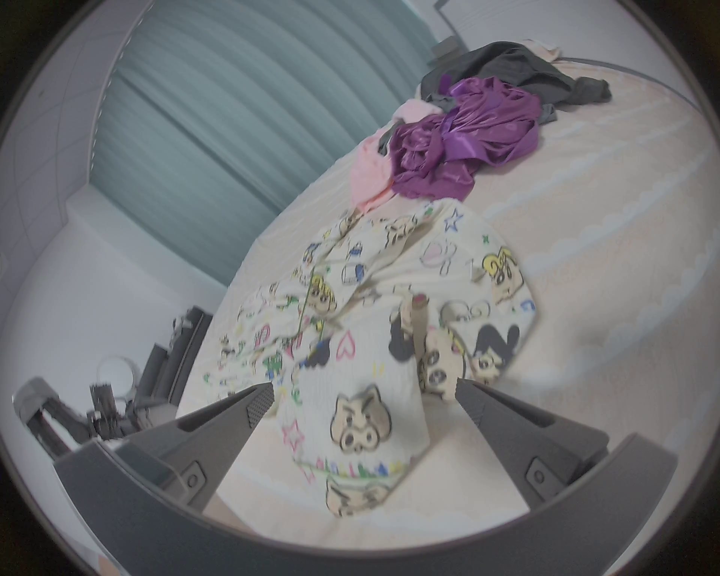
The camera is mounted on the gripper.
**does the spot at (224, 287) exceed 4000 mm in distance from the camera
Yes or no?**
no

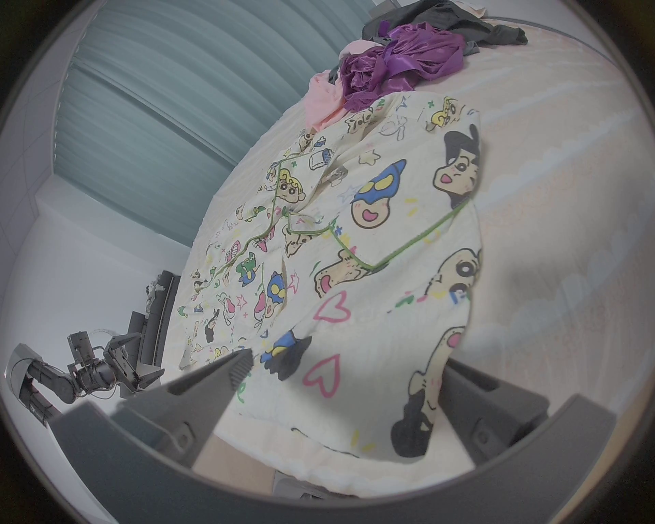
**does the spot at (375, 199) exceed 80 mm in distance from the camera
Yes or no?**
yes

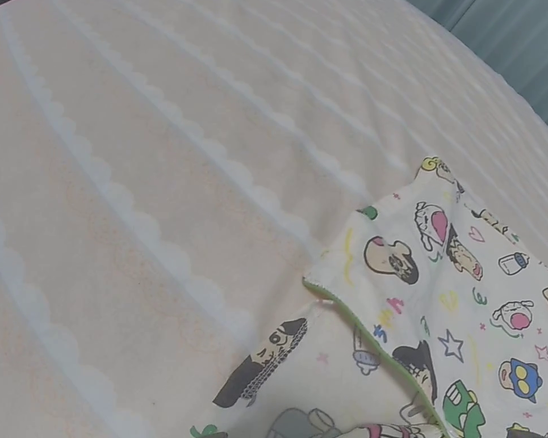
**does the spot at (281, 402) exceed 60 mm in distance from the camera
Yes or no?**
yes

